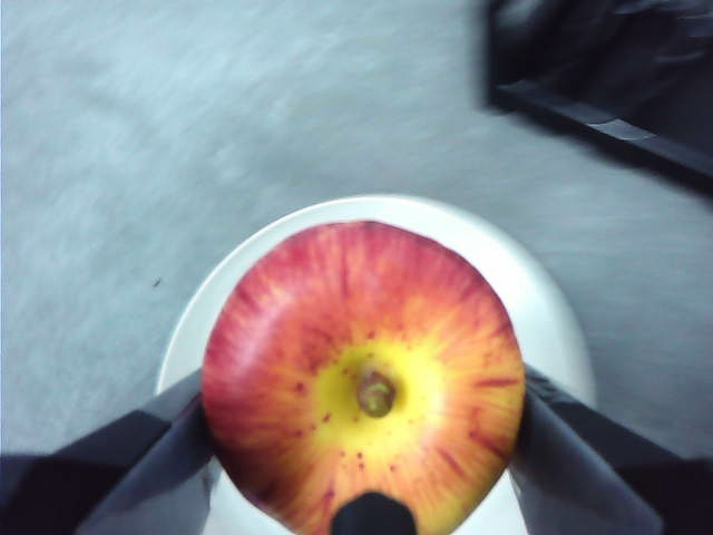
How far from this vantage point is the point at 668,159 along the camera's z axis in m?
0.27

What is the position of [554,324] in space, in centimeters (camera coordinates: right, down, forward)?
(9.5, 3.0, 25.2)

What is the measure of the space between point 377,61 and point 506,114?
105 mm

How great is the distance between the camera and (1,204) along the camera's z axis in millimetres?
375

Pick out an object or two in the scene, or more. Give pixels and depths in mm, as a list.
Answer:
- apple [363,390]: 102 mm
- plate [535,300]: 244 mm

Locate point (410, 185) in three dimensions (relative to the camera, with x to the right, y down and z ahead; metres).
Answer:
(0.028, -0.050, 0.310)

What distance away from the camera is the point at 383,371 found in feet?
0.34

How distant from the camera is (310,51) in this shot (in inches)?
15.06

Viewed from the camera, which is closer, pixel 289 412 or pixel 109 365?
pixel 289 412

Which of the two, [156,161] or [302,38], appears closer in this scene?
[156,161]

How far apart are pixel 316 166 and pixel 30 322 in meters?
0.21

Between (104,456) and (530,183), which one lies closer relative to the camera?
(104,456)

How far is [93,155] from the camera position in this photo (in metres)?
0.38

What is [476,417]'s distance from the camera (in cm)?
10.2

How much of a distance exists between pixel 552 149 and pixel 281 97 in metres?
0.19

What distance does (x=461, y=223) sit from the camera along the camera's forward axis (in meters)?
0.27

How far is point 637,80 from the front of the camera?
11.27 inches

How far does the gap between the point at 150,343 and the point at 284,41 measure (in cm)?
24.9
